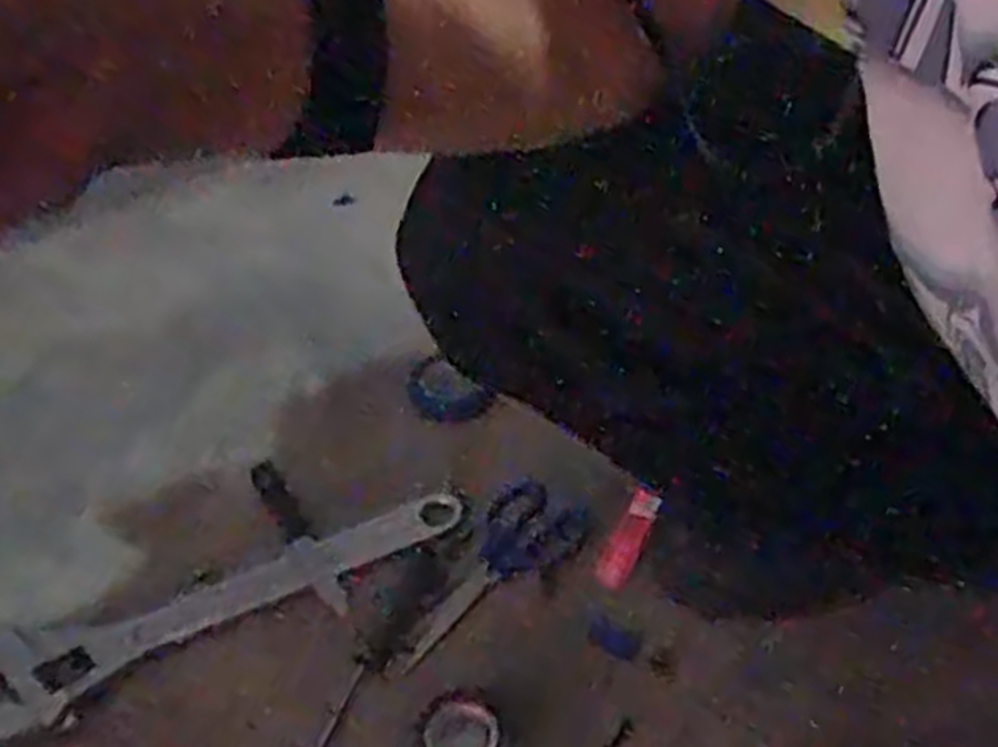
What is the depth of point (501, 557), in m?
0.679
